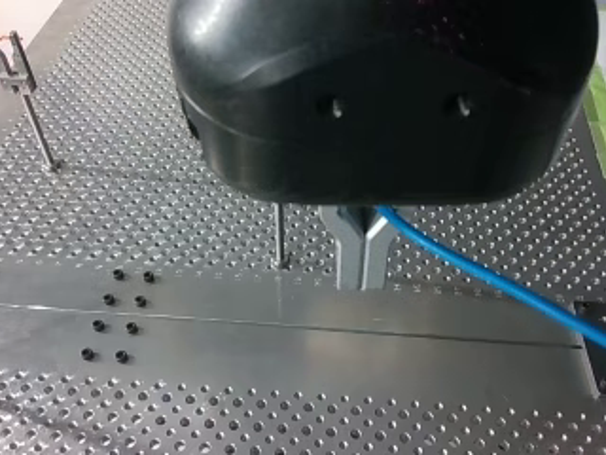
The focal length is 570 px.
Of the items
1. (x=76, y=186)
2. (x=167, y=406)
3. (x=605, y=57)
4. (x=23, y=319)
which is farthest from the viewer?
(x=605, y=57)

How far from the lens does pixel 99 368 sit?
50.7cm

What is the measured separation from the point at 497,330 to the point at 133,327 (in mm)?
341

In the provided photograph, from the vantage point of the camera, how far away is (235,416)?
478 mm

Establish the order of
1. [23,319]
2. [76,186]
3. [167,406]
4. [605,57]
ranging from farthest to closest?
1. [605,57]
2. [76,186]
3. [23,319]
4. [167,406]

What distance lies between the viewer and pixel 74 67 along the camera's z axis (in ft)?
2.74

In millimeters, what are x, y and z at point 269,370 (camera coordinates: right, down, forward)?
(-29, 127, 507)

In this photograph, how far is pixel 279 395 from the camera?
491mm

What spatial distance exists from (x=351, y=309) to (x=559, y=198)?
29.5 centimetres

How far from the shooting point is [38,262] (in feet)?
1.93

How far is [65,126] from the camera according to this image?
0.74 m

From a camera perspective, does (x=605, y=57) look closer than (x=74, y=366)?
No

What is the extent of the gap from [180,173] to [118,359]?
250 millimetres

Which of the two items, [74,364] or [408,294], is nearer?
[74,364]

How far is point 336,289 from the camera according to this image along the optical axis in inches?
22.39

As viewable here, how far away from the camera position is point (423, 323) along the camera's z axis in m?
0.54

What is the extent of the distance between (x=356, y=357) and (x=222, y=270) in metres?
0.17

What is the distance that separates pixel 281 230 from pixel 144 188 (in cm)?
19.5

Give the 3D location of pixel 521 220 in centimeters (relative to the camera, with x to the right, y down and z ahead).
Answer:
(24.3, -0.7, 63.6)

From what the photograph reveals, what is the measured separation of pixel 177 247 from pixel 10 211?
193 mm

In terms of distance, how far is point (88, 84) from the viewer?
80.7 cm

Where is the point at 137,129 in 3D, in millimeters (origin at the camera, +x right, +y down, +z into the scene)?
(-210, -123, 740)

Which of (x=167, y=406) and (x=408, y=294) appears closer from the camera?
(x=167, y=406)
